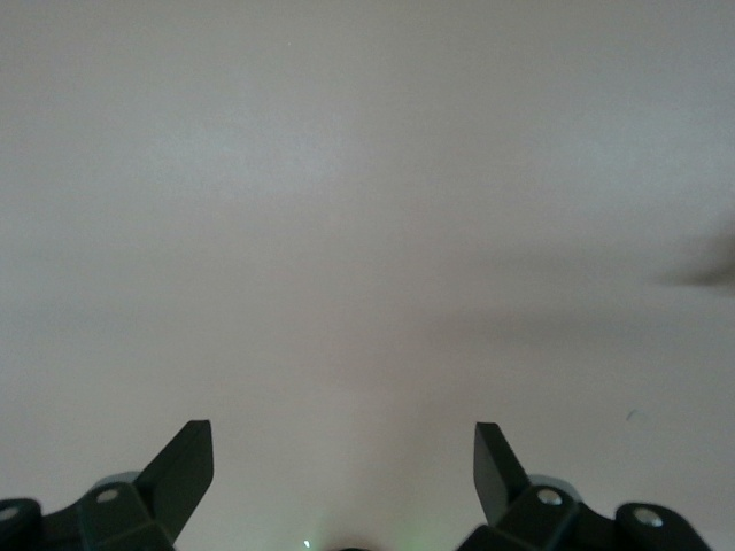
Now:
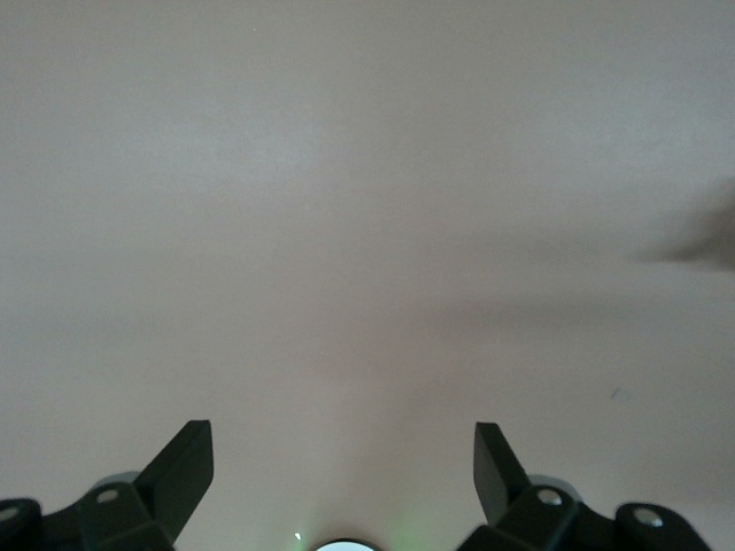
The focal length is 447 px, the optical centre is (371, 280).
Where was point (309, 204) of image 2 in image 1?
[334, 215]
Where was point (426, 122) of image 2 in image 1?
[453, 138]
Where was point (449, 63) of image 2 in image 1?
[478, 82]
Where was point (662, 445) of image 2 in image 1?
[677, 470]
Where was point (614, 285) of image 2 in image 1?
[634, 306]
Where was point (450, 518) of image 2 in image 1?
[460, 532]
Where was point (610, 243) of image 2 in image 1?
[631, 265]
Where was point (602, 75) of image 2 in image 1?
[629, 99]
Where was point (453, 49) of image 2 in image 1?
[482, 69]
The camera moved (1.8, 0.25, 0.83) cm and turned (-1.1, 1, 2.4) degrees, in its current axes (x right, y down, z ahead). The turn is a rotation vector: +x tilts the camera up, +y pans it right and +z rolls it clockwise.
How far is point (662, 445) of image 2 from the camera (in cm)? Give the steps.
Match in image 1: (677, 470)
Lens distortion: small
Corrected for the turn = (677, 470) rotated by (1.1, -1, -2.4) degrees = (671, 445)
Disparity in x = 671 - 662 = 9 px, too small to triangulate
Depth by eye ≈ 63.3 cm
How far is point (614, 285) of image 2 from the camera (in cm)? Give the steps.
Match in image 1: (634, 306)
Lens distortion: small
Corrected for the turn = (634, 306) rotated by (1.1, -1, -2.4) degrees = (624, 286)
Disparity in x = 624 - 614 = 10 px
Pixels from centre = 624 - 371 = 253 px
Depth = (focal length * move right - pixels from centre * move ahead) / disparity = (447 * 1.8 - 253 * 0.83) / 10 = (804.6 - 209.99) / 10 = 594.61 / 10 = 59.5 cm
